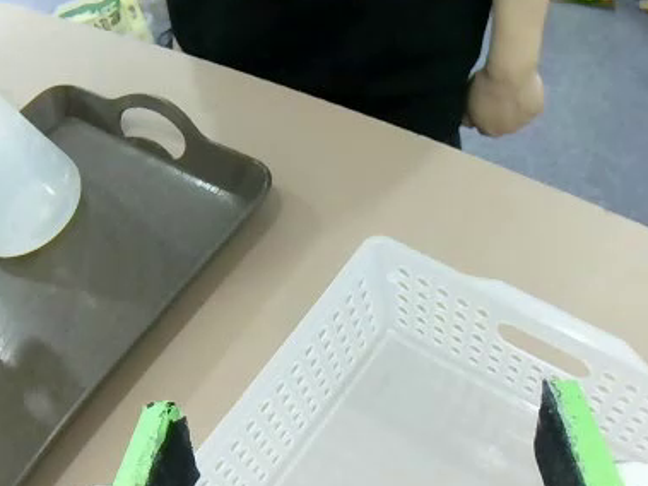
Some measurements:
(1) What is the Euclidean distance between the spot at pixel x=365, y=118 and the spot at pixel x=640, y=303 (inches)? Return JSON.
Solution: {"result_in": 10.2}
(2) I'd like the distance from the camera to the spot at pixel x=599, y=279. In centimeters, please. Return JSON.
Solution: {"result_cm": 37.9}
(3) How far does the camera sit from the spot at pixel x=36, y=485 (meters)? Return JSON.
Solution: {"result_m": 0.343}
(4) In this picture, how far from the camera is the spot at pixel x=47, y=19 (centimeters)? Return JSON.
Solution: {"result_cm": 69.4}
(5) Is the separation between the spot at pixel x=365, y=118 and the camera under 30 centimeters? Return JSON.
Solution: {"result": false}
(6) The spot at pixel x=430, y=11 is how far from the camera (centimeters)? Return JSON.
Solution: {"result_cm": 51.9}
